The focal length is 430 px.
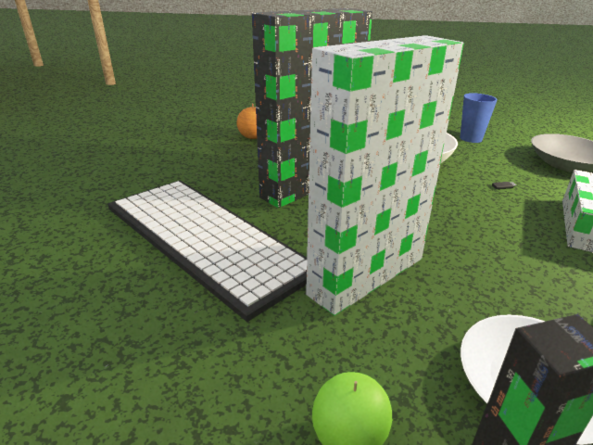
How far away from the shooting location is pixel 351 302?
529 mm

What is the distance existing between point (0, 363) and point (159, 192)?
35.2 cm

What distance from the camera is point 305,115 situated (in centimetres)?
69.6

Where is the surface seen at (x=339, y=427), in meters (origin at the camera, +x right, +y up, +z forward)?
(0.034, -0.162, 0.337)

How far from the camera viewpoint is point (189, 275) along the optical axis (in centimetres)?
58.3

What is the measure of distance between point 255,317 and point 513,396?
0.318 m

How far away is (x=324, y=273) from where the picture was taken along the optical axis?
50.0cm

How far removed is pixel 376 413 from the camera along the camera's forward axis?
34.1cm

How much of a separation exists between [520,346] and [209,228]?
48.9 cm

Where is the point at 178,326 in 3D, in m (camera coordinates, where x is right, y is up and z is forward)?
(-0.134, -0.119, 0.504)

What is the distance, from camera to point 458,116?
1.209 m

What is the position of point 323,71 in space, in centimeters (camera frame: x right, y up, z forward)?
(2.5, 13.8, 39.2)

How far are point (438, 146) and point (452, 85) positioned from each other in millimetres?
74

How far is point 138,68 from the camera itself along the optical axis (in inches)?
62.79

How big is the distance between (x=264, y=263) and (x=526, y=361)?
0.382m

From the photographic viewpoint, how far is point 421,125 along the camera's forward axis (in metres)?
0.470

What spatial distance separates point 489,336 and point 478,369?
2.06 inches

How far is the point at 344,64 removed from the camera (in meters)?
0.370
